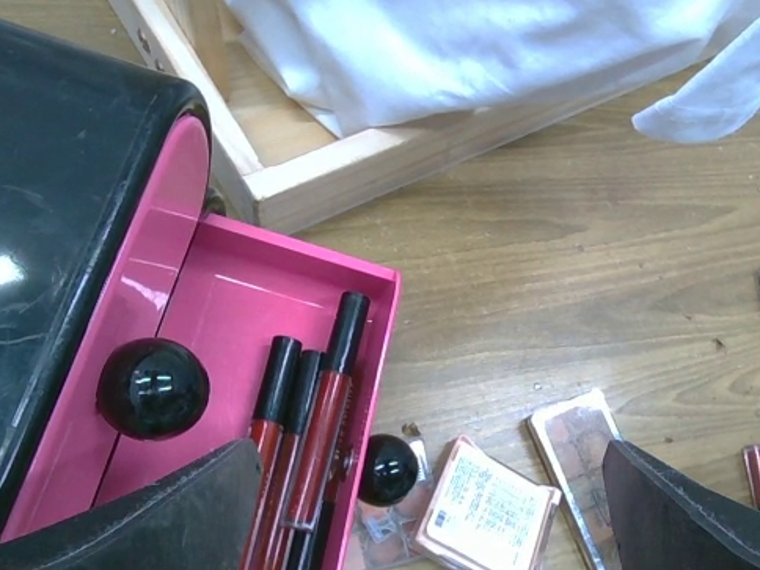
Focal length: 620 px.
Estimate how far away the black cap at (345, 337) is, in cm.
27.5
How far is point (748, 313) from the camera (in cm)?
44.3
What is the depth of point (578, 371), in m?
0.394
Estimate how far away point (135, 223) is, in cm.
16.8
